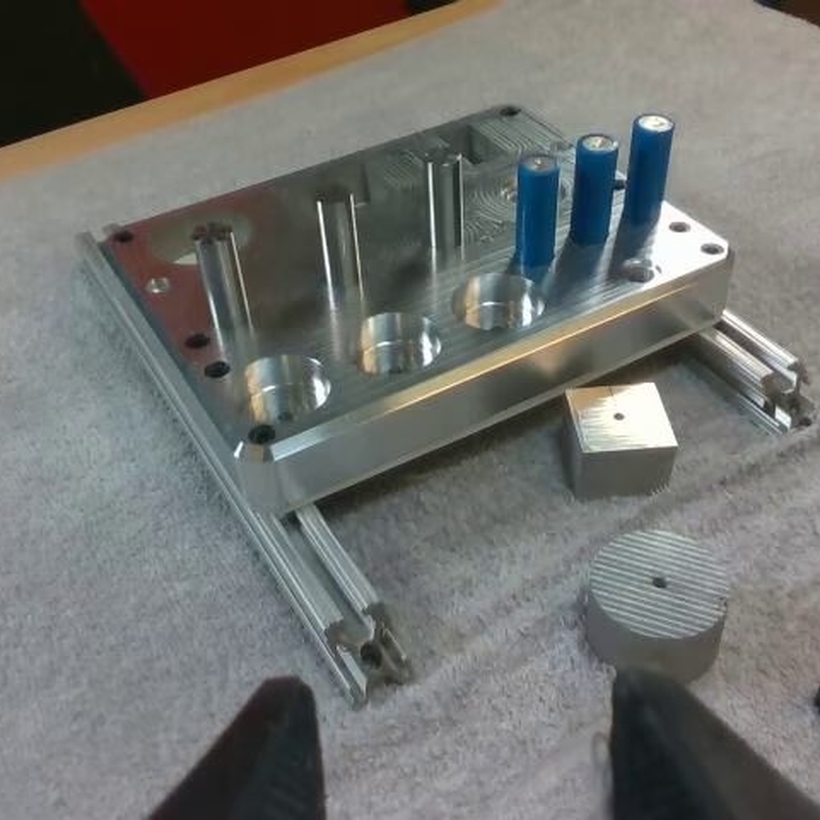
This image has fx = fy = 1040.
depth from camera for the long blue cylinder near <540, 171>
From where the picture was taken, the long blue cylinder near <540, 171> is about 442 mm away.
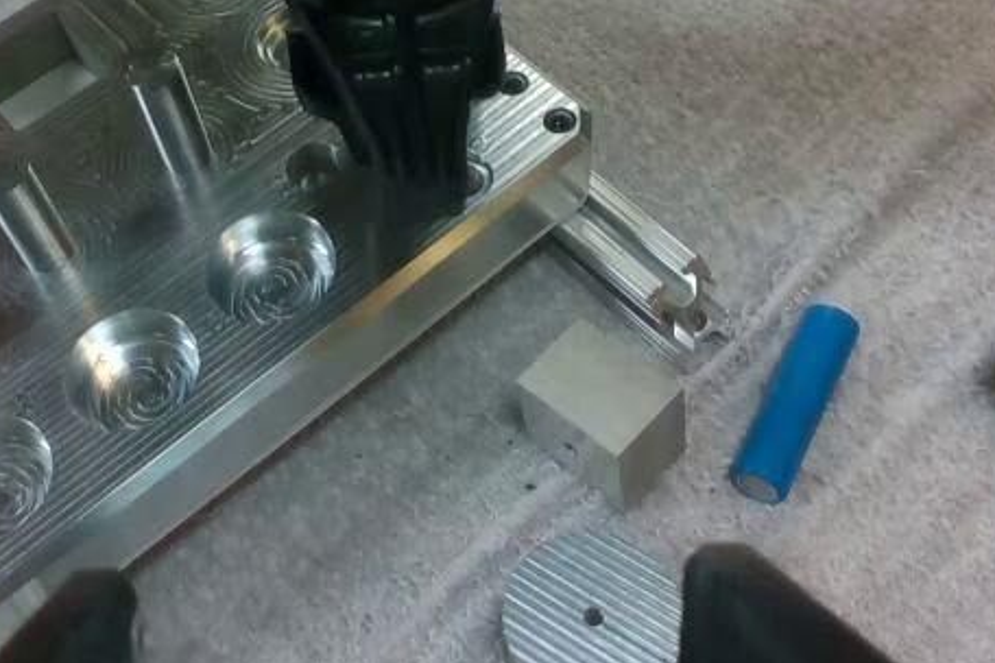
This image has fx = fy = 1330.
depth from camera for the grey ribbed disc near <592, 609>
From where the picture was taken, the grey ribbed disc near <592, 609> is about 367 mm away.
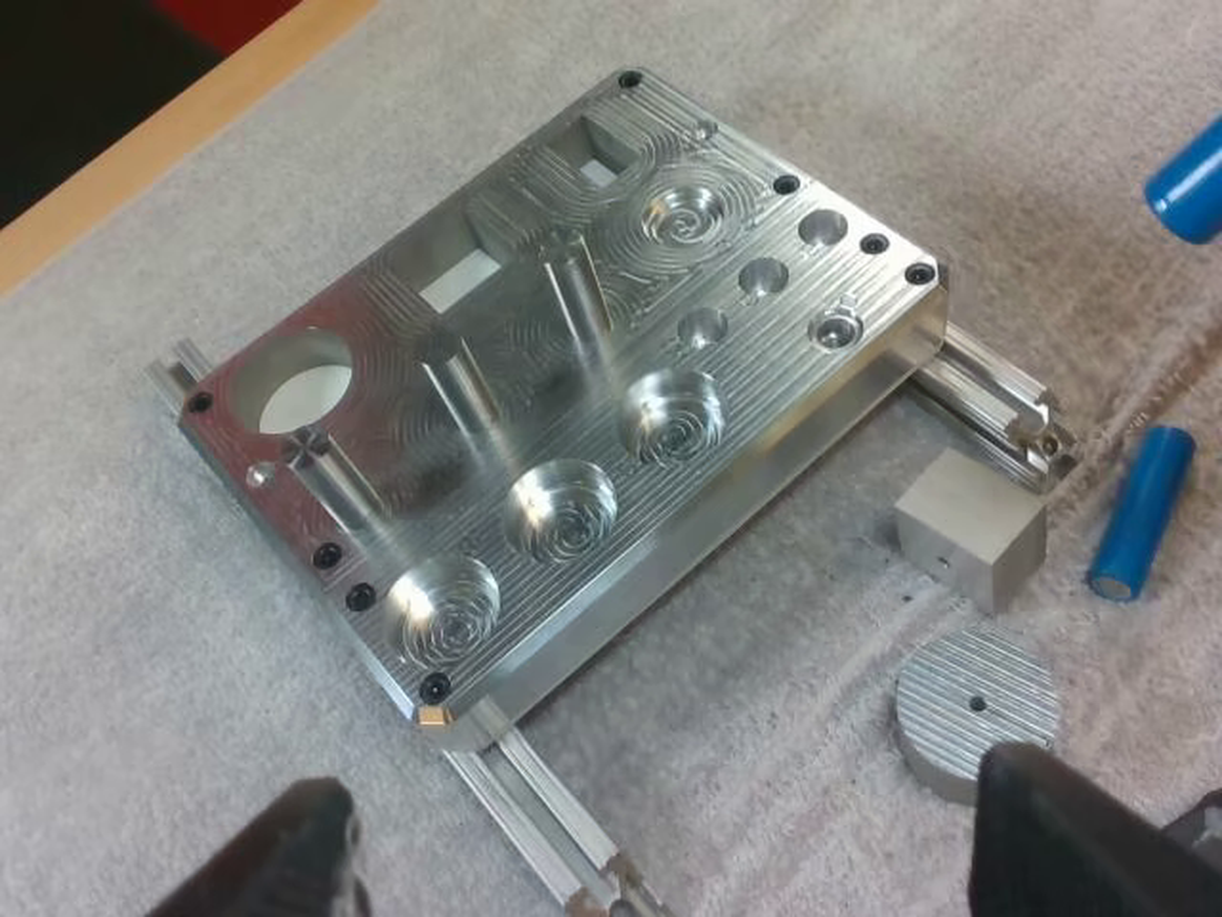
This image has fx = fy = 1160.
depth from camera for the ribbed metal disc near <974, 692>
From where the picture was taken, the ribbed metal disc near <974, 692> is about 369 mm away.
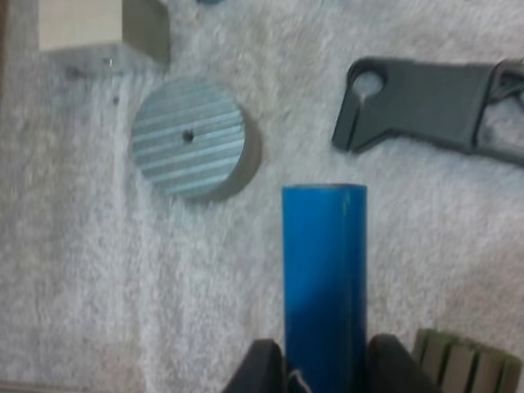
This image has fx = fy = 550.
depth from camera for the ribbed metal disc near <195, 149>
From where the picture was taken, the ribbed metal disc near <195, 149> is about 226 mm away.
